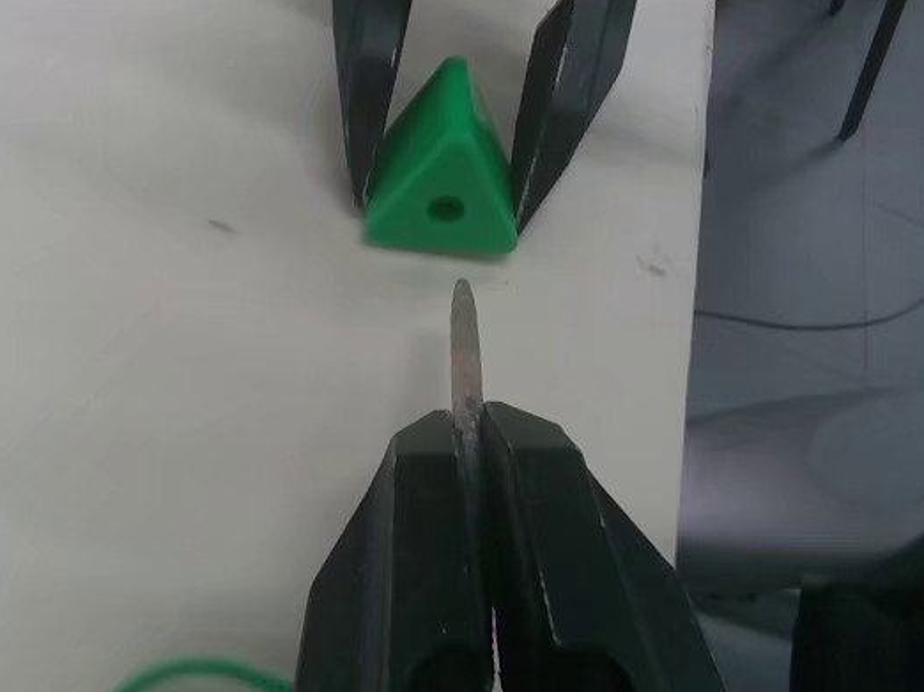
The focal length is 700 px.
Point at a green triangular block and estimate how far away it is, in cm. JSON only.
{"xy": [443, 181], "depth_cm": 13.9}
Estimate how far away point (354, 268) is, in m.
0.145
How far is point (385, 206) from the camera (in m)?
0.143
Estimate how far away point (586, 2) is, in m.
0.139
